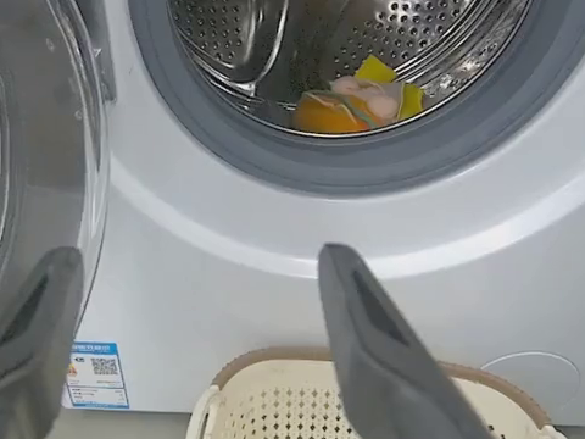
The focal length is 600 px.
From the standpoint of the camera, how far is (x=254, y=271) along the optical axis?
55.1cm

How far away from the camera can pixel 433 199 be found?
530mm

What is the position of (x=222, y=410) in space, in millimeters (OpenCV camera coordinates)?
(-66, 181, 558)

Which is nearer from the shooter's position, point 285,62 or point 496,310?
point 496,310

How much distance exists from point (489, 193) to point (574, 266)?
10.3 cm

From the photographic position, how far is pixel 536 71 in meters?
0.471

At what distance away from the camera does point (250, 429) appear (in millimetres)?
613

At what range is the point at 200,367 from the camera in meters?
0.624

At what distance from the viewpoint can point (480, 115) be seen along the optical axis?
0.494 m

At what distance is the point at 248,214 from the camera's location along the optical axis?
0.535 metres

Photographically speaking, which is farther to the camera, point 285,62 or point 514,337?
point 285,62

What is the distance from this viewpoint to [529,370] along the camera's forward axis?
625mm

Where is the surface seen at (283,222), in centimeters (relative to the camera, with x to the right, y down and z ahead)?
(-0.9, 0.3, 54.1)

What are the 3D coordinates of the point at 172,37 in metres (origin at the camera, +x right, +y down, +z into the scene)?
(-0.090, -0.136, 0.440)

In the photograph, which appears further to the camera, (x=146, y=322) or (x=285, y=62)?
(x=285, y=62)

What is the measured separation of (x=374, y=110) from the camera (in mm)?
707

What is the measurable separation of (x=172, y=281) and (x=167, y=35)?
0.229 m

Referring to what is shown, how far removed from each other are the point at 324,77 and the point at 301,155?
1.187 ft

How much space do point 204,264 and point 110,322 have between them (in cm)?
12.7

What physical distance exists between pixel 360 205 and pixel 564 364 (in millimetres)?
273

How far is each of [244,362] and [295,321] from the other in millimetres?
64
